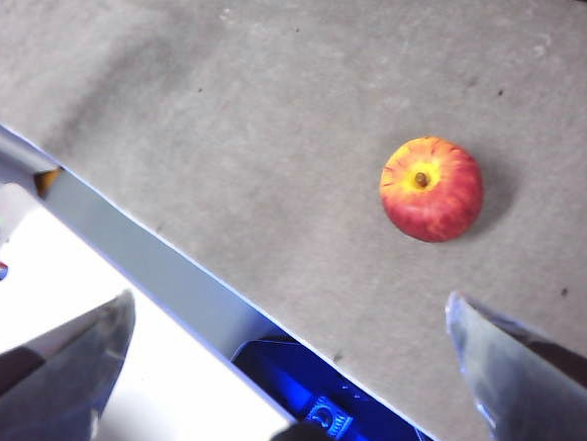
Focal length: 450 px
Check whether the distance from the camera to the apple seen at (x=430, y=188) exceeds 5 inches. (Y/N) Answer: Y.
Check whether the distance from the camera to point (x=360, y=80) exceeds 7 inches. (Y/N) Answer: Y.
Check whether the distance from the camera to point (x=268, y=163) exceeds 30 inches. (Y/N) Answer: N.
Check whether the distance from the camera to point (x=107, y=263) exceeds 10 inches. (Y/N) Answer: Y.
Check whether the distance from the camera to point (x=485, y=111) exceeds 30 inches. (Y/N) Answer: N.
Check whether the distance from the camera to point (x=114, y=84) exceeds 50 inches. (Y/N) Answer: N.
